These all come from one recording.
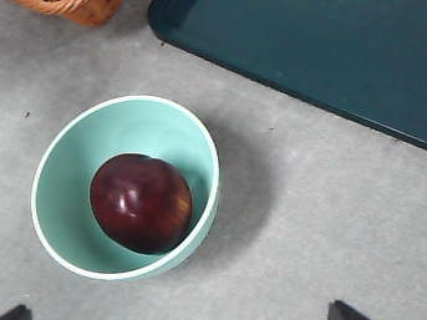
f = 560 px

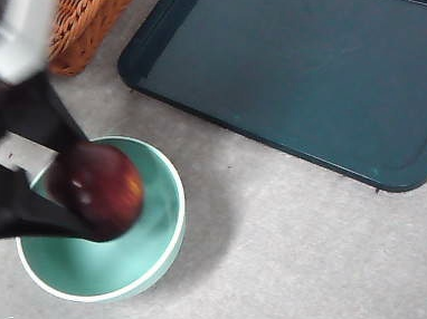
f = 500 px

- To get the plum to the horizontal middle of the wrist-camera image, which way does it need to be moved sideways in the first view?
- right
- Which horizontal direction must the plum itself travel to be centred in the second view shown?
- right
